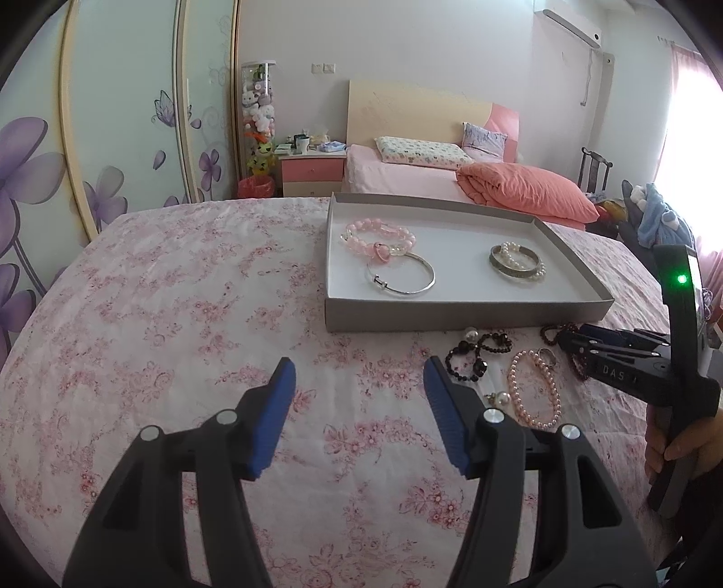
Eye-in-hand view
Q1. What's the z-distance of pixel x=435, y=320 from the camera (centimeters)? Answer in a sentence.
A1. The distance from the camera to pixel x=435, y=320 is 20.8 cm.

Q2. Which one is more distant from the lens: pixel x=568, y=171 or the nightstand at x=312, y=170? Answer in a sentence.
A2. As for pixel x=568, y=171 and the nightstand at x=312, y=170, the farther away is pixel x=568, y=171.

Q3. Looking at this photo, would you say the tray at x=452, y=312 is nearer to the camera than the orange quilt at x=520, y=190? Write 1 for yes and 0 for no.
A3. 1

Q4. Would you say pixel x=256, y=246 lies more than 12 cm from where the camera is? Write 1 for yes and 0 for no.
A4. 1

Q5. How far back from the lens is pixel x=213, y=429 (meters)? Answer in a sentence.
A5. Seen from the camera, pixel x=213, y=429 lies at a depth of 0.066 m.

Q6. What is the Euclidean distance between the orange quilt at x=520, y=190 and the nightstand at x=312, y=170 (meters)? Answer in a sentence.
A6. Between the orange quilt at x=520, y=190 and the nightstand at x=312, y=170, the distance is 1.326 m.

